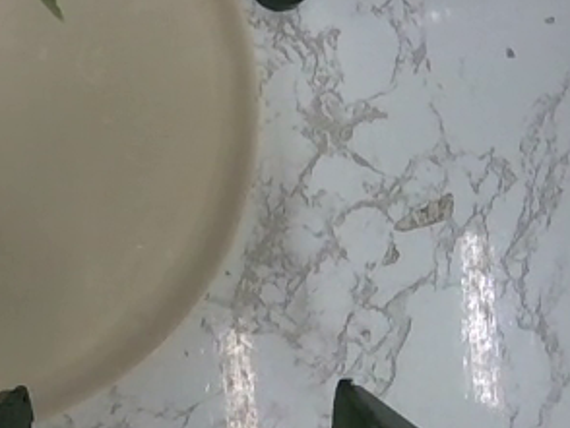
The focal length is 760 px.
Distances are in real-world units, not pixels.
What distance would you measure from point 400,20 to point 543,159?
3.16 inches

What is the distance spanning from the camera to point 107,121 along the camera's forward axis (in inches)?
9.98

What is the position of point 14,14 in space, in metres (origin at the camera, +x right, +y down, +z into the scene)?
(-0.087, -0.064, 0.244)

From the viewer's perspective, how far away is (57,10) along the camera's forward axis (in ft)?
0.82

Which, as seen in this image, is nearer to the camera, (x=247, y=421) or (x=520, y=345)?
(x=247, y=421)

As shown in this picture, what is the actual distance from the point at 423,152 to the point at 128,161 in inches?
4.40

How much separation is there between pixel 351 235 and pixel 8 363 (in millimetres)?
130

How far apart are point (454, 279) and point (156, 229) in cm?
11.8

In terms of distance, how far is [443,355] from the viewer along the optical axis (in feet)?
0.97

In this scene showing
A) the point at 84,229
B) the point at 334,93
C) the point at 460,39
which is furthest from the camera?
the point at 460,39

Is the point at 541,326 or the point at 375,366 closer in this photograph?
the point at 375,366

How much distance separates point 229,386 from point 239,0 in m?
0.13

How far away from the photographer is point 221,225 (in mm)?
261

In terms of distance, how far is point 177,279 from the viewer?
0.848 feet

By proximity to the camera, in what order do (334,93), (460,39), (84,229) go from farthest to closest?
(460,39)
(334,93)
(84,229)

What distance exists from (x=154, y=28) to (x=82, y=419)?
0.13 meters

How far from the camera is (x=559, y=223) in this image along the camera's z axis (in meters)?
0.32

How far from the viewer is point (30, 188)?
0.24 m

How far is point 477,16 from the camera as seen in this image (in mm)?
309

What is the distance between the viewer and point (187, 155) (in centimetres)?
26.2

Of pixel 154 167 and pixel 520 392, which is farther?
pixel 520 392

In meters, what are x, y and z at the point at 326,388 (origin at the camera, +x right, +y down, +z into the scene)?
(0.015, 0.064, 0.279)

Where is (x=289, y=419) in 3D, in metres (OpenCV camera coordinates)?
(0.002, 0.075, 0.272)
